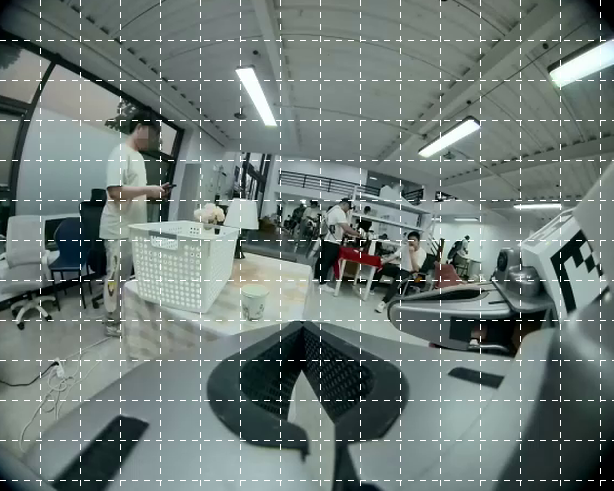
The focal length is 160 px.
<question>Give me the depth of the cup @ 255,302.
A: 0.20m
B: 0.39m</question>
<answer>B</answer>
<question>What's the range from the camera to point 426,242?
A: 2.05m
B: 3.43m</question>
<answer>B</answer>
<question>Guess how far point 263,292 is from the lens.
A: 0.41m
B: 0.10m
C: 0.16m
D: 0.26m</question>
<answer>A</answer>
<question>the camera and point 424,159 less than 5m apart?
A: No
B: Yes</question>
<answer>B</answer>
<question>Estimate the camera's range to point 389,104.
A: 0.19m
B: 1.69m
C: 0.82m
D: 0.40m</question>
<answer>B</answer>
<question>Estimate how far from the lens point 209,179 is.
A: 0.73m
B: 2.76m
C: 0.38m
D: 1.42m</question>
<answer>B</answer>
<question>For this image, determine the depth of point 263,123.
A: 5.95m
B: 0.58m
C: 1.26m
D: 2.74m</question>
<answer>D</answer>
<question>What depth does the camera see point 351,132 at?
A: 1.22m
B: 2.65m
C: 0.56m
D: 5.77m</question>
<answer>B</answer>
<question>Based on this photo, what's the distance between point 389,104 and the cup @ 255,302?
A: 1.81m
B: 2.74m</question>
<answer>B</answer>
